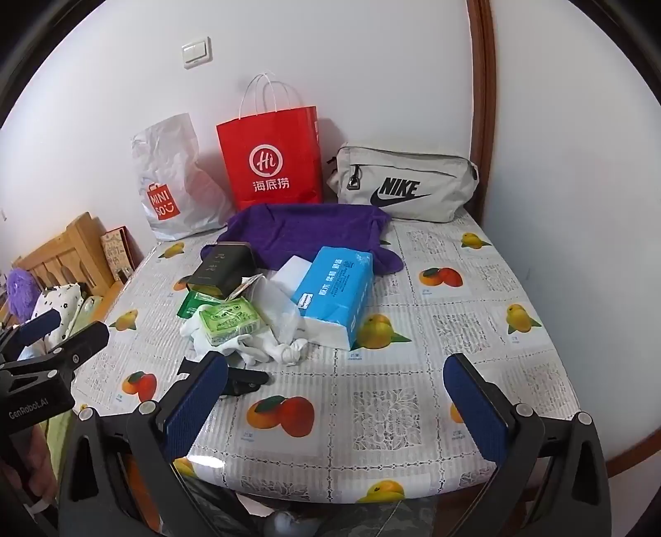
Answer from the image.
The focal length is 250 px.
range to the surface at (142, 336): 36.2 cm
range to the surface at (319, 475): 21.3 cm
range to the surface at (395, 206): 57.3 cm
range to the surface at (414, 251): 49.5 cm
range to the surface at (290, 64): 48.3 cm
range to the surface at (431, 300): 39.5 cm
